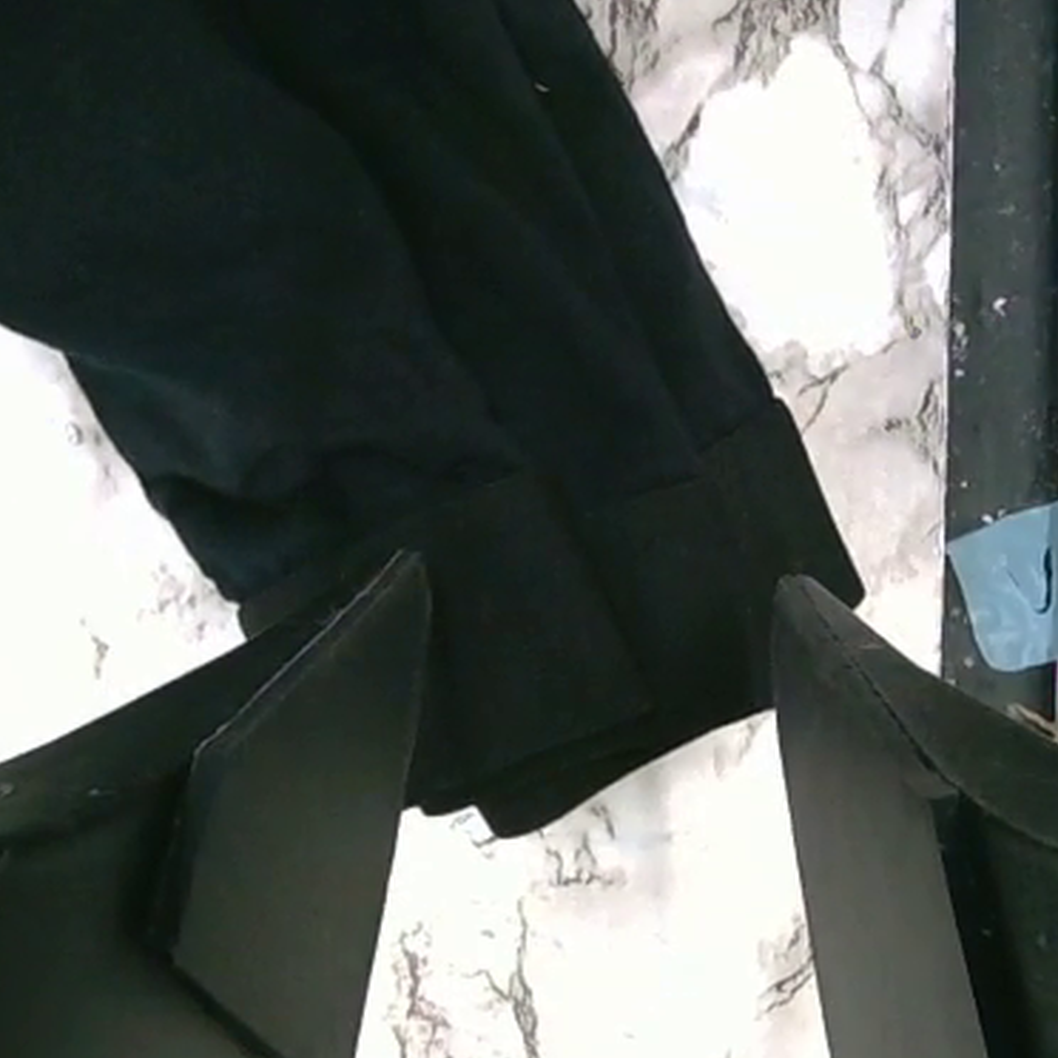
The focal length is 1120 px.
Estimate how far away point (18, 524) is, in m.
0.20
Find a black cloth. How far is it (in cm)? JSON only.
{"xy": [294, 155], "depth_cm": 16.4}
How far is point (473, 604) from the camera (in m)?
0.17
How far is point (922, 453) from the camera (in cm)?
20.9
